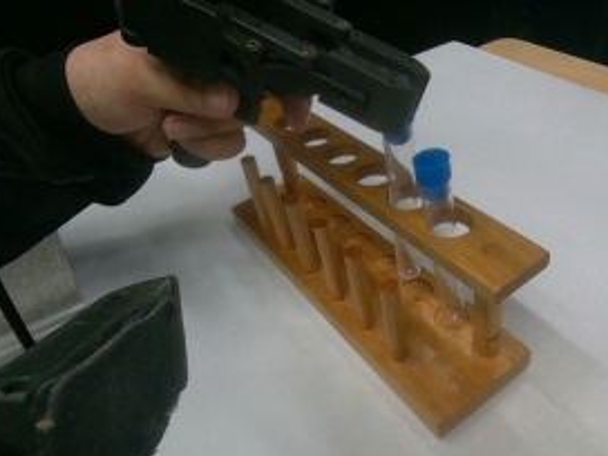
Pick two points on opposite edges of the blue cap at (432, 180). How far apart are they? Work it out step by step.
Physical size: about 2.2 cm
Edges: (432, 148), (432, 200)
Size in pixels = 200 - 148 = 52 px
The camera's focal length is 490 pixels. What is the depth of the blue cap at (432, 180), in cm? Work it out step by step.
Distance from the camera = focal length * physical size / size in pixels = 490 * 2.2 / 52 = 20.7 cm
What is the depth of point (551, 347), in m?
0.276
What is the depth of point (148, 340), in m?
0.073
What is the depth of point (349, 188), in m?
0.264
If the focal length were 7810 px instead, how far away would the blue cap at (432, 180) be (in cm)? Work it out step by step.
Distance from the camera = focal length * physical size / size in pixels = 7810 * 2.2 / 52 = 330.4 cm
